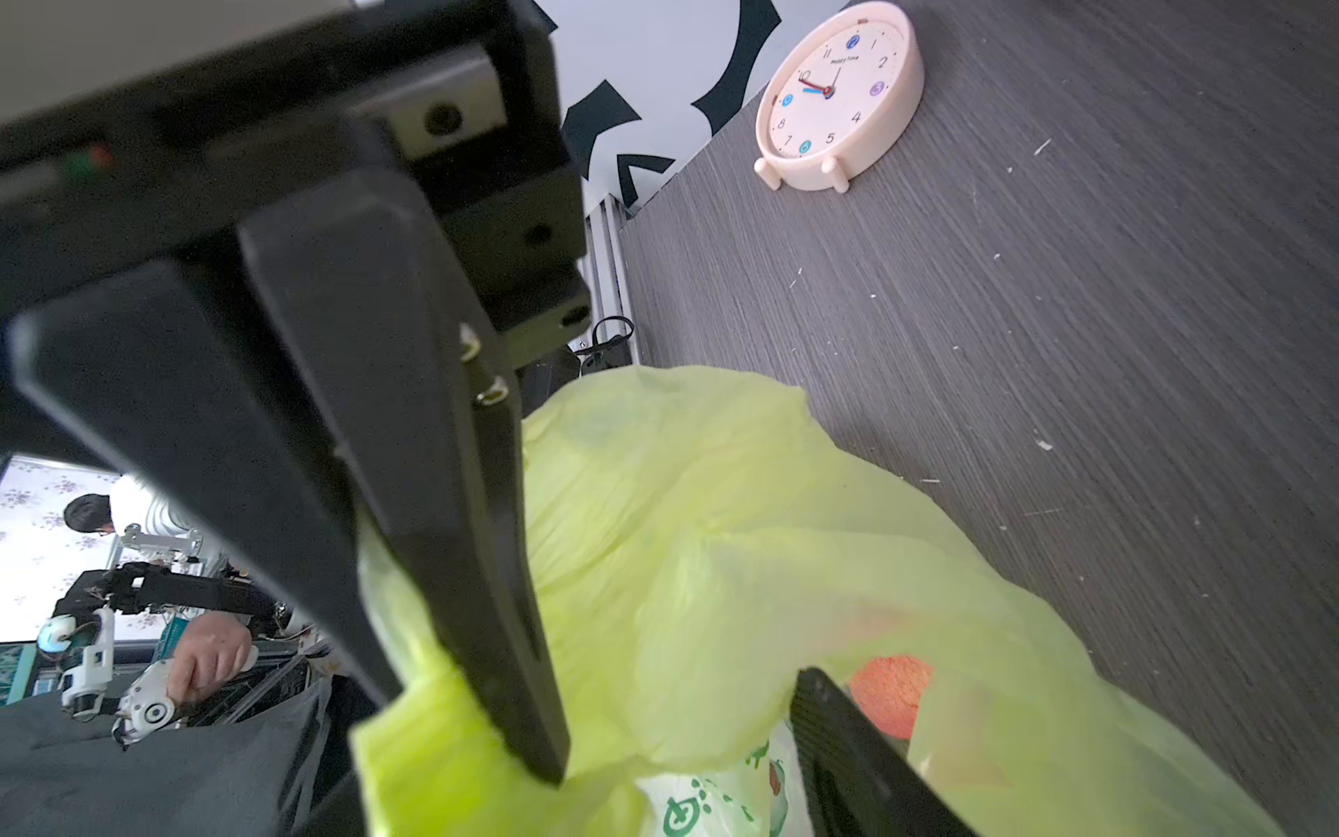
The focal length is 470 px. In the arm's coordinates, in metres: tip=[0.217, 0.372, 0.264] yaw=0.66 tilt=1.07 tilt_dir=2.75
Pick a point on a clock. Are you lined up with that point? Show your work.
Clock: pixel (848, 82)
Where the gripper would land, going straight down: (647, 689)
Error right in the image ≈ 0.025 m
Error up in the image ≈ 0.380 m
Image right, in the arm's axes = (cos(yaw), sin(yaw)) = (cos(0.66), sin(0.66)) = (0.790, 0.613)
Image up, in the arm's axes = (-sin(yaw), cos(yaw)) = (-0.613, 0.790)
Move = error right × image right + error up × image up = 0.025 × (0.790, 0.613) + 0.380 × (-0.613, 0.790) = (-0.213, 0.316) m
Target = tip + move = (0.217, 0.372) + (-0.213, 0.316) = (0.004, 0.688) m
Length of the move = √((-0.213)² + 0.316²) = 0.381 m
Lined up (within 0.02 m)? 0.381 ≥ 0.02, so no
